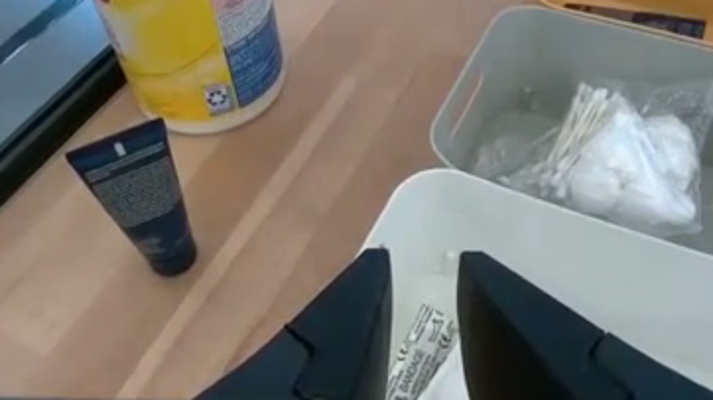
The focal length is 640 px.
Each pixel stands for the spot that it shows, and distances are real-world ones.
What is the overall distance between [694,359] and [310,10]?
366mm

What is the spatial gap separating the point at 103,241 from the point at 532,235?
0.813 ft

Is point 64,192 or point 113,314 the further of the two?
point 64,192

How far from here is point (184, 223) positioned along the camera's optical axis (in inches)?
13.74

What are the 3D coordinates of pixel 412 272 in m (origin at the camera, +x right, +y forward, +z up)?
(0.028, 0.325, -0.036)

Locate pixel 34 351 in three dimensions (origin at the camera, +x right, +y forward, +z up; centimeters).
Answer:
(-17.0, 34.1, -8.0)

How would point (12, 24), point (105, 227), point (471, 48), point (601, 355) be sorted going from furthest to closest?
point (12, 24)
point (471, 48)
point (105, 227)
point (601, 355)

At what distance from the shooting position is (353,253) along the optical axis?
37.0cm

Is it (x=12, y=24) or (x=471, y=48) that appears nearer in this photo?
(x=471, y=48)

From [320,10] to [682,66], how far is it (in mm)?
276

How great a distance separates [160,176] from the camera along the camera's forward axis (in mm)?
315

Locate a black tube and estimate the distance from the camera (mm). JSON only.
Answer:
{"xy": [136, 196], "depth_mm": 316}

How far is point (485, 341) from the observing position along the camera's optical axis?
0.088 meters

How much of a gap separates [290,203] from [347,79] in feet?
0.381

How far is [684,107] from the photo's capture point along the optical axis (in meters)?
0.368

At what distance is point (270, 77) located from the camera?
43.0 centimetres

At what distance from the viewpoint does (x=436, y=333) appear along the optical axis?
1.069 ft

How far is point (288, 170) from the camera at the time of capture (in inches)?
16.14
